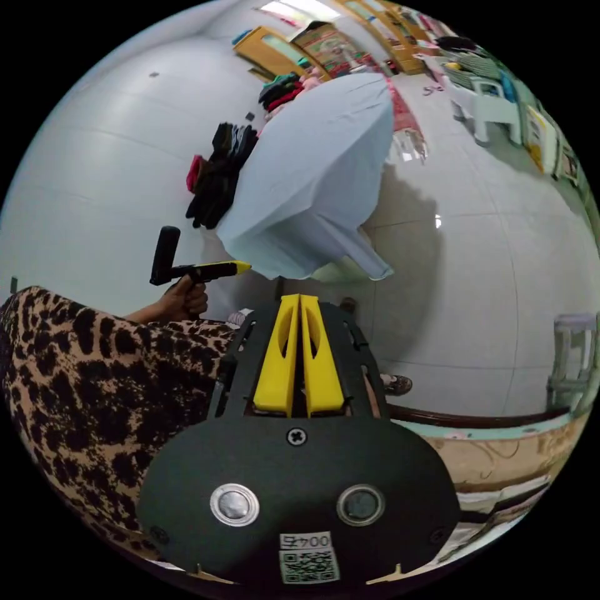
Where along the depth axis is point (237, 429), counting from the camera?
1.8 inches
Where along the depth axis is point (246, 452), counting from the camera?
1.6 inches
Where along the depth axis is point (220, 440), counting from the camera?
1.7 inches
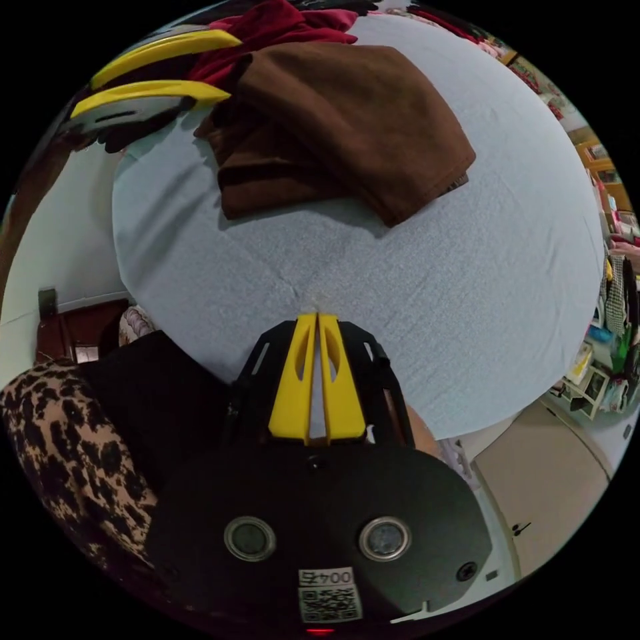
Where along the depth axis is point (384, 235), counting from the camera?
5.0 inches
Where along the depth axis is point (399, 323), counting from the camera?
5.6 inches
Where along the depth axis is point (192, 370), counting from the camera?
6.5 inches
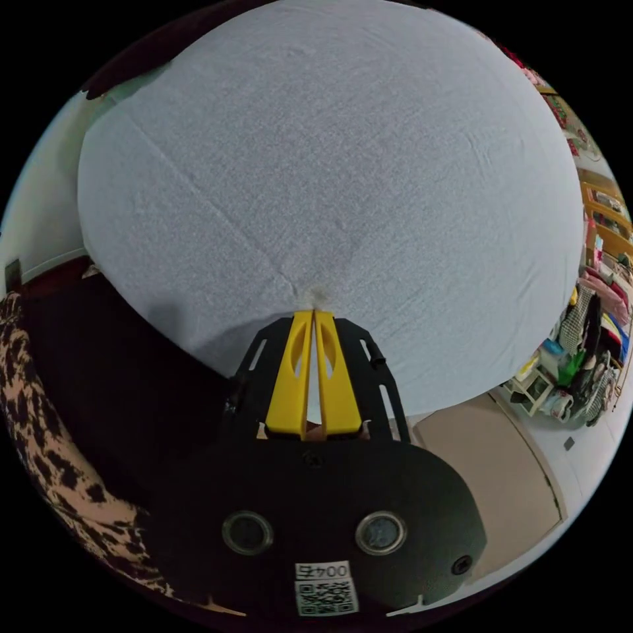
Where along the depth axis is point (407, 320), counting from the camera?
6.1 inches
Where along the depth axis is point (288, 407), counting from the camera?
2.6 inches
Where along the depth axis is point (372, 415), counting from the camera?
2.4 inches
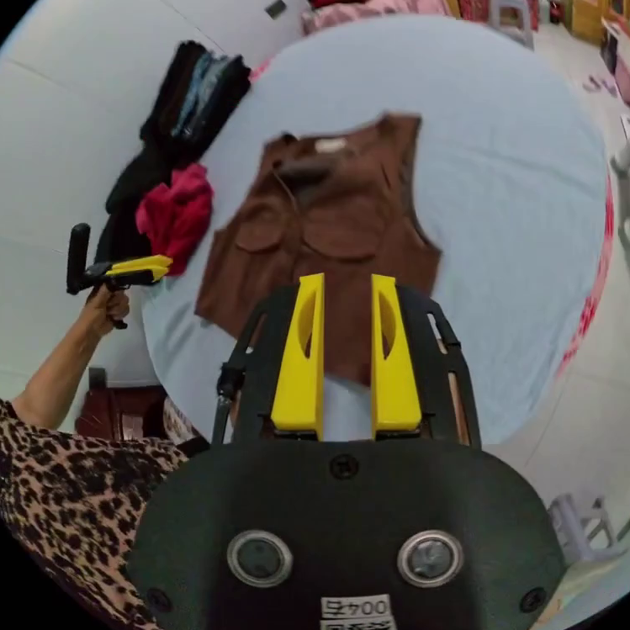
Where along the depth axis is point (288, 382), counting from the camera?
2.9 inches
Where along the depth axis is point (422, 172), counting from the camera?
10.2 inches
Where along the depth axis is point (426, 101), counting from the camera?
9.8 inches
